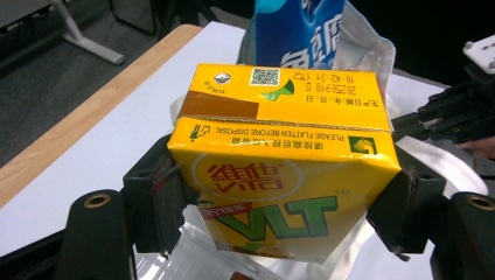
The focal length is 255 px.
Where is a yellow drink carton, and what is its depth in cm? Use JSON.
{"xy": [280, 175], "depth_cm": 8.0}
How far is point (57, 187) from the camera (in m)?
0.32
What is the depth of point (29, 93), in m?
1.31
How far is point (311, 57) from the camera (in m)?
0.24
